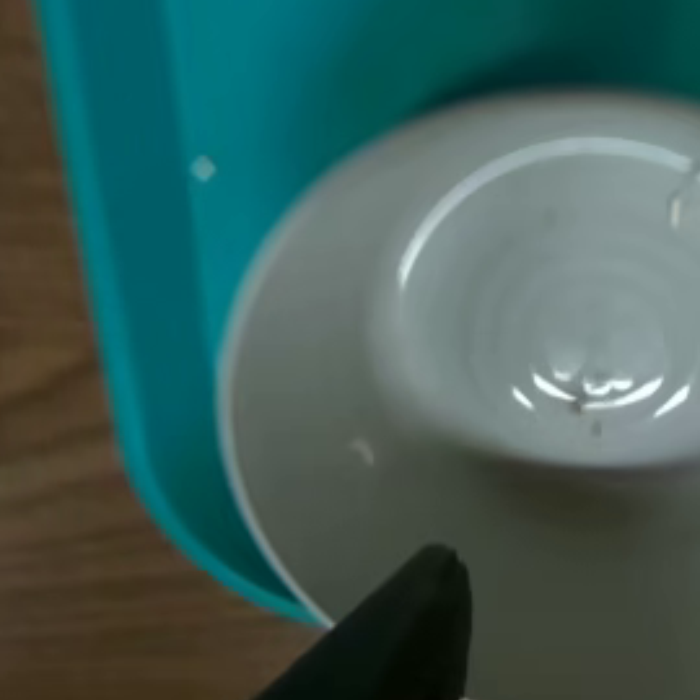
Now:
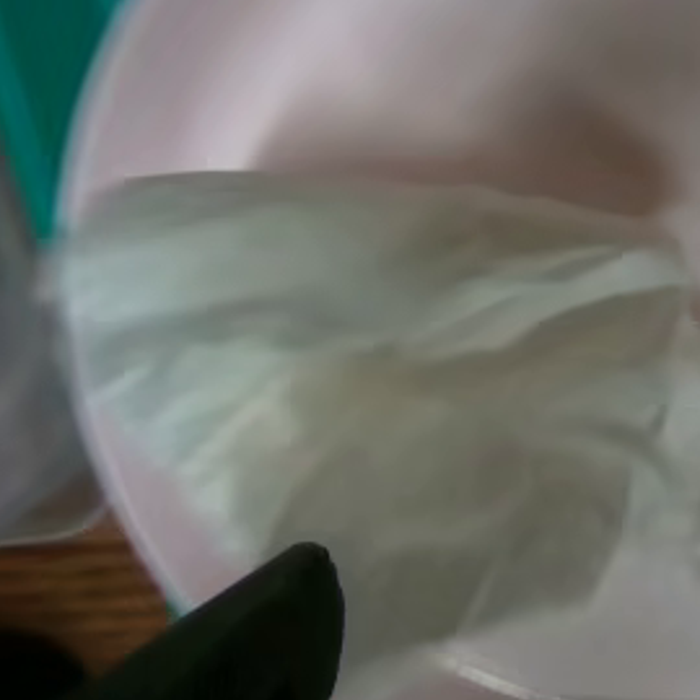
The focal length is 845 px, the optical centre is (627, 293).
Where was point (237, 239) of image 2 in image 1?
out of view
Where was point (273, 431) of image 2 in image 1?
out of view
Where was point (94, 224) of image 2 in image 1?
out of view
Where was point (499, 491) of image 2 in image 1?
out of view
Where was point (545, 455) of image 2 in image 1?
out of view
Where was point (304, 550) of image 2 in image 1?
on the gripper
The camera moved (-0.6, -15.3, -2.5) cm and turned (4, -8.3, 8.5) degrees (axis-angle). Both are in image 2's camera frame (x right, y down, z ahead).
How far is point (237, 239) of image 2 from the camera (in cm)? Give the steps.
Match in image 1: out of view, so can't triangulate
Estimated depth ~ 14.1 cm
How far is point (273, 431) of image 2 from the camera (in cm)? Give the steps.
Match in image 1: out of view, so can't triangulate
Estimated depth ~ 14.6 cm
